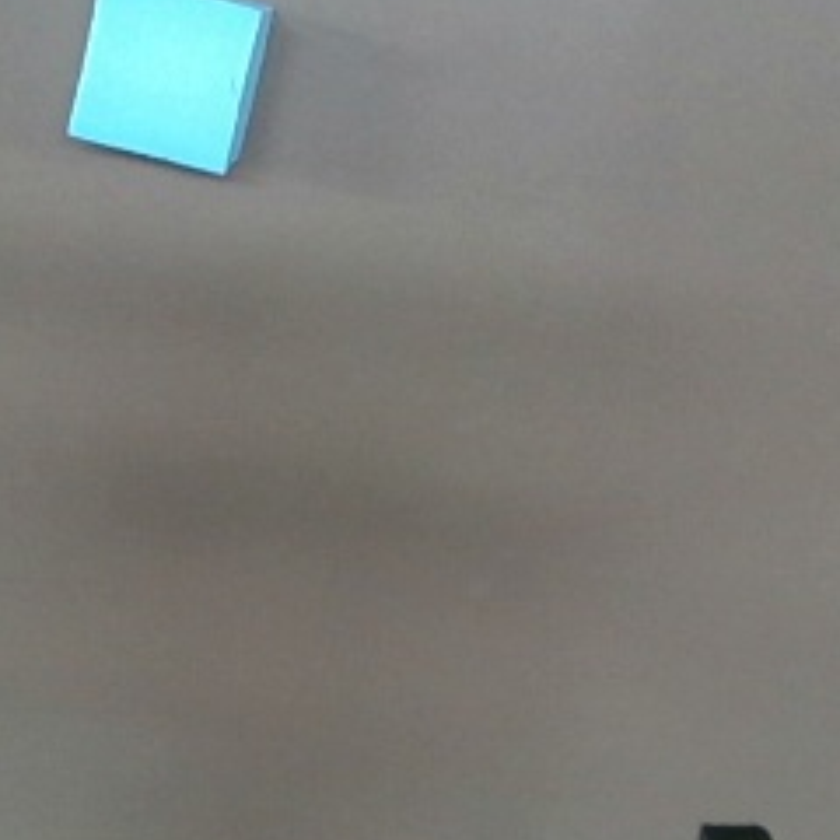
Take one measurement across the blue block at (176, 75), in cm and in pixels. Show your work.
Real size ~ 6.2 cm
Edges: (85, 55), (253, 92)
Apparent size = sqrt((253 - 85)**2 + (92 - 55)**2) = 172 px
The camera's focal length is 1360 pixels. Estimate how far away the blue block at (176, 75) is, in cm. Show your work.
Distance from the camera = focal length * real size / apparent size = 1360 * 6.2 / 172 = 49.0 cm
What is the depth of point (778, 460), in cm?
59.7
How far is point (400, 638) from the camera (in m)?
0.616
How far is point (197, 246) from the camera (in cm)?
56.7
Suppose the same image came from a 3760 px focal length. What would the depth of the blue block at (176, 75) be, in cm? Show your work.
Distance from the camera = focal length * real size / apparent size = 3760 * 6.2 / 172 = 135.5 cm
